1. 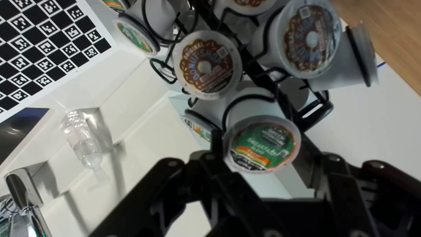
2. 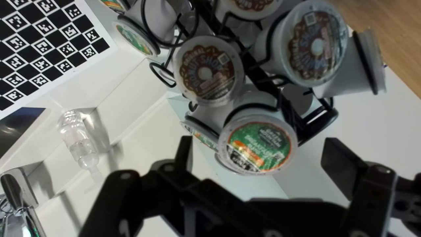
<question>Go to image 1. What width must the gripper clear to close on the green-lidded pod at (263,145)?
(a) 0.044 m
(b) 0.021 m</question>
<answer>(a) 0.044 m</answer>
